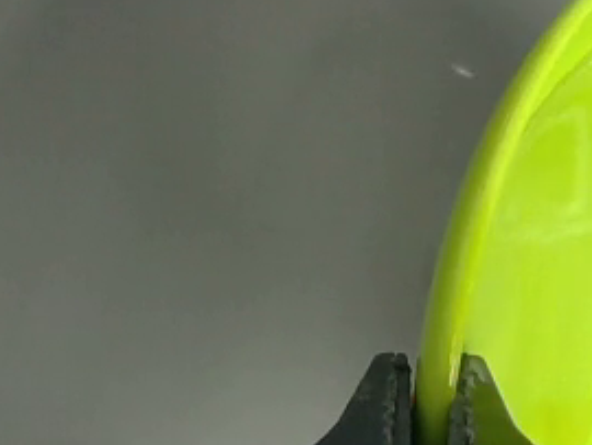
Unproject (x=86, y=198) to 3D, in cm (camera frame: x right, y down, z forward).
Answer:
(-5.4, -0.6, 23.4)

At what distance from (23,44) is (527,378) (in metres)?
0.148

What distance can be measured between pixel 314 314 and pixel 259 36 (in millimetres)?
80

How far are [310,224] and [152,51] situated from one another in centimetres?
6.3

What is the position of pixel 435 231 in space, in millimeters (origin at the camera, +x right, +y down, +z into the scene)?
(42, 3, 257)

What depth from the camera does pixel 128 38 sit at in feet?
0.760

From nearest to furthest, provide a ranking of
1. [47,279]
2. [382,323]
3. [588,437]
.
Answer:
[588,437] → [47,279] → [382,323]

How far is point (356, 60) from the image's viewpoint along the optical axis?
245 mm

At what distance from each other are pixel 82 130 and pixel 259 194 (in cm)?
4.9

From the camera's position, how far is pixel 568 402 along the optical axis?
7.60 inches

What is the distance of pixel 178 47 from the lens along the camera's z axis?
0.769 feet

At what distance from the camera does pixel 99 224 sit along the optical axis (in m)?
0.236

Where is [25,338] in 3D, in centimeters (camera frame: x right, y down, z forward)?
(-7.0, 3.1, 23.6)

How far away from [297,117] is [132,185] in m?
0.048

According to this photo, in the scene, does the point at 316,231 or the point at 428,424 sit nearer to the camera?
the point at 428,424

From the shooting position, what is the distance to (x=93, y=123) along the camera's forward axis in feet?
0.763

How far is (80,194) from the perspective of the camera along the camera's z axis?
0.768ft

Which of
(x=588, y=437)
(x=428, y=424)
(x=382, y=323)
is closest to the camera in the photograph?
(x=428, y=424)

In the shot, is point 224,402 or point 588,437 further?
point 224,402

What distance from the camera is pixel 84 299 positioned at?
9.35 inches

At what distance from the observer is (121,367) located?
24.2 centimetres

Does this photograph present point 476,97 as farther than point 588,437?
Yes

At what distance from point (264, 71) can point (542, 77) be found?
12.0cm
